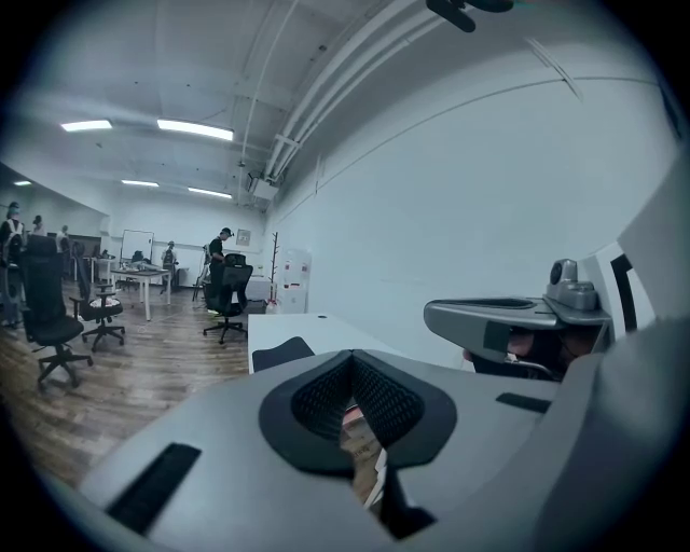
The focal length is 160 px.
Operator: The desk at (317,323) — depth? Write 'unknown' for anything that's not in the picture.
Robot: The depth is 98.8 centimeters.
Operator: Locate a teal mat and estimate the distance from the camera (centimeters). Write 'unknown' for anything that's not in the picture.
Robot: unknown
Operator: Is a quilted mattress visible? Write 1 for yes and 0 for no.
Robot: 0
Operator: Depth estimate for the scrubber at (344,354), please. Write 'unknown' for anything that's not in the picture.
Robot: unknown
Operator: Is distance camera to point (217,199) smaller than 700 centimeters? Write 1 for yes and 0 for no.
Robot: 1
